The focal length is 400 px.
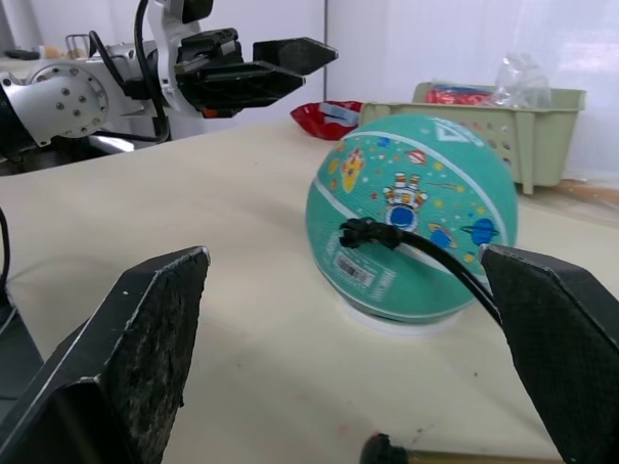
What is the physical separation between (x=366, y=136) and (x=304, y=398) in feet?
0.657

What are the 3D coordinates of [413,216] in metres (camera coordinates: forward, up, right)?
(0.269, 0.011, 0.070)

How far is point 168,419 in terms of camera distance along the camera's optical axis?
0.240 ft

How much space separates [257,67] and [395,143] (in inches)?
4.36

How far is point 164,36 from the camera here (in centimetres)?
28.9

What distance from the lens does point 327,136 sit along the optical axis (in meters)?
0.852

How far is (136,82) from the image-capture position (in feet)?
1.016

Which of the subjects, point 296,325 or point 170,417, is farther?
point 296,325

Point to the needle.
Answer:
(359, 235)

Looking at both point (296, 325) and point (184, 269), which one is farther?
point (296, 325)

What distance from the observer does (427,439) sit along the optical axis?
0.251m

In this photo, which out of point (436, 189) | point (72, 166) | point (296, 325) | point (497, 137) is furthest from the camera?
point (72, 166)

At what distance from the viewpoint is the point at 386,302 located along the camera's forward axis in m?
0.300

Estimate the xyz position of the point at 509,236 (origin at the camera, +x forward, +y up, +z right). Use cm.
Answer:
(29.5, -0.3, 14.8)

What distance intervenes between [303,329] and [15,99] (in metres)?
0.291

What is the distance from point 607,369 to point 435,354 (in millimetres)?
274

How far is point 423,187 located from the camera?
270mm

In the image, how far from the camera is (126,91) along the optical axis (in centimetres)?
31.4
